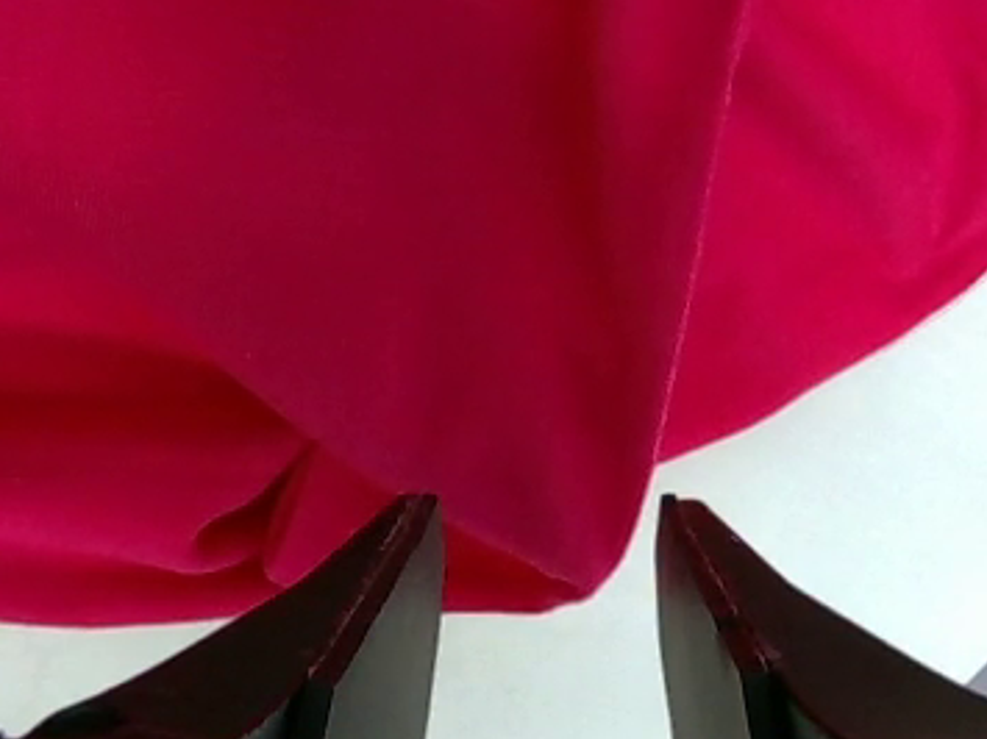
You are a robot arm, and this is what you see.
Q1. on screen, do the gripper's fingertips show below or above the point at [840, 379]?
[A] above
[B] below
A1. [B] below

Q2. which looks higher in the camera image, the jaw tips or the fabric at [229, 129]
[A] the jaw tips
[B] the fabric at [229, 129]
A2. [B] the fabric at [229, 129]

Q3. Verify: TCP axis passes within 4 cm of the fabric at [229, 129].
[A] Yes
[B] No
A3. [B] No

